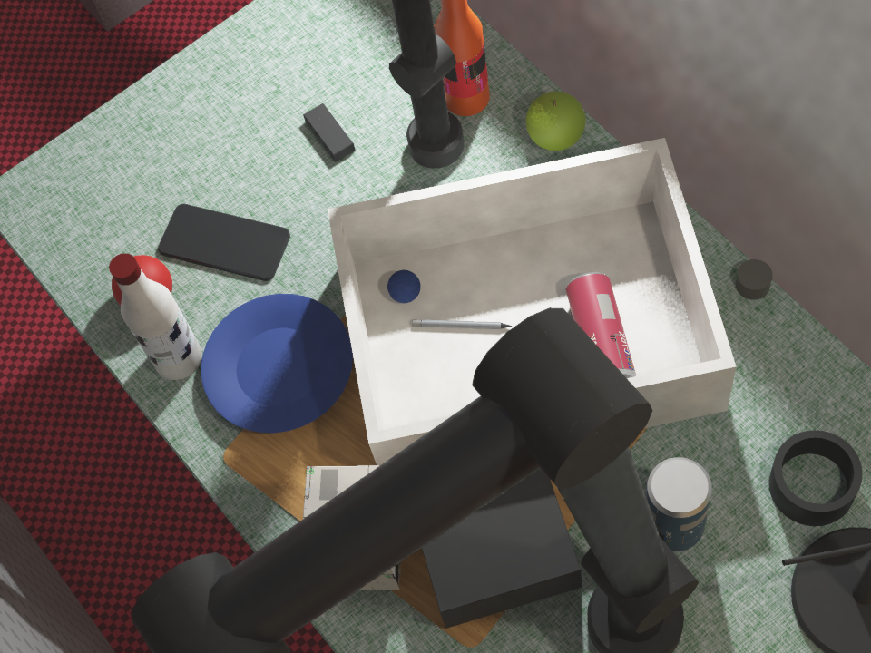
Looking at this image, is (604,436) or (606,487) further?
(606,487)

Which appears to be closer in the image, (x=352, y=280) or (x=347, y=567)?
(x=347, y=567)

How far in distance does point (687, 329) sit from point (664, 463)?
245mm

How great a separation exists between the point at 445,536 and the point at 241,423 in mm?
294

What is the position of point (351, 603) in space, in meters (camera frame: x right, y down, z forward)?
(-0.092, 0.305, 1.608)

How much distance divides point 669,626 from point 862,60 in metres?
0.614

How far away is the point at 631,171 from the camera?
1721 millimetres

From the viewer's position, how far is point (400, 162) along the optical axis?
6.097 feet

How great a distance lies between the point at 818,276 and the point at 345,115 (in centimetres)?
64.1

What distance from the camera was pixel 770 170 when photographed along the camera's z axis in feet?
5.836

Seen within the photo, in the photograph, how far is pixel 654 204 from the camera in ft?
5.859

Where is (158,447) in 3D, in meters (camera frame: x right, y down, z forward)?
(-0.483, 0.211, 2.545)

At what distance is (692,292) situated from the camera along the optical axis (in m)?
1.650

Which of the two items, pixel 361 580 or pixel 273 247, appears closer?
pixel 361 580

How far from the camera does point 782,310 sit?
1714 mm

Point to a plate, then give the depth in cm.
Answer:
(277,363), 174.2 cm

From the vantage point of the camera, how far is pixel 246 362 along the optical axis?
1747 millimetres

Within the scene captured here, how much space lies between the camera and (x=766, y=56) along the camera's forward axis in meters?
1.620
